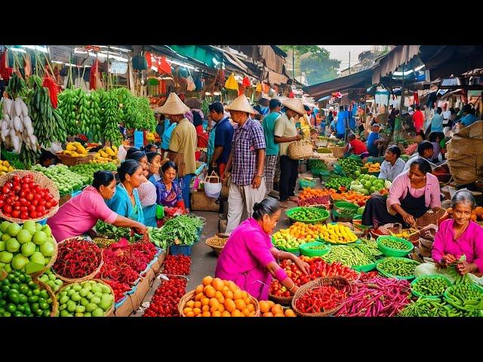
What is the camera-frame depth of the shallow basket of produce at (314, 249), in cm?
477.1
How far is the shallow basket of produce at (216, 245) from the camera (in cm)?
530.9
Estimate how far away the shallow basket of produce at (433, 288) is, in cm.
368.8
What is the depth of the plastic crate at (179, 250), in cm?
512.1
